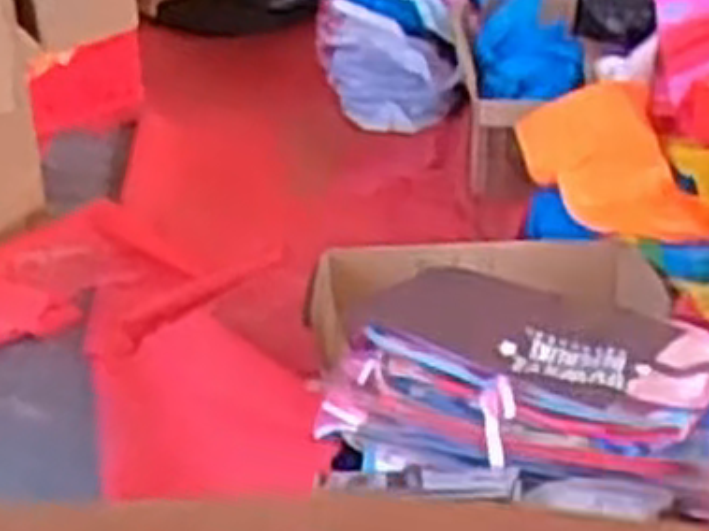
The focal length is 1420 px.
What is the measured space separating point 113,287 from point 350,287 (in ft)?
1.118

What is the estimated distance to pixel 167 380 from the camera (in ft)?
4.523

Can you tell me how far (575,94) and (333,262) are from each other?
0.427 meters

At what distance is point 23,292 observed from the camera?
1.606 metres

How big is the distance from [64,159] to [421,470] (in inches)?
33.88

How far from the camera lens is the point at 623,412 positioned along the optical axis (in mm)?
1190

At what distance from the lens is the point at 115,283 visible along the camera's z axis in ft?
5.377

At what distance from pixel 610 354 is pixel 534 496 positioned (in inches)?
5.41

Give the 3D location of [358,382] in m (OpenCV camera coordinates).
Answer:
(0.002, 0.099, 1.212)

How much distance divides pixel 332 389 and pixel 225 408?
145 mm

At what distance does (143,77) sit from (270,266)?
17.02 inches

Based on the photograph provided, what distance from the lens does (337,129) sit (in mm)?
1951

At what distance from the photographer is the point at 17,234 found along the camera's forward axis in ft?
5.599

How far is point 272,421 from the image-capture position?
1.293m

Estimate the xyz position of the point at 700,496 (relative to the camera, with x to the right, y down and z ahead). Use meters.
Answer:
(0.274, 0.183, 1.178)

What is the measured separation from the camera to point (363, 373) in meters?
1.206

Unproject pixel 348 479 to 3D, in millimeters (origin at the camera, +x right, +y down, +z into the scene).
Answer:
(-6, 181, 1215)

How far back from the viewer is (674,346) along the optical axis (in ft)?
4.118
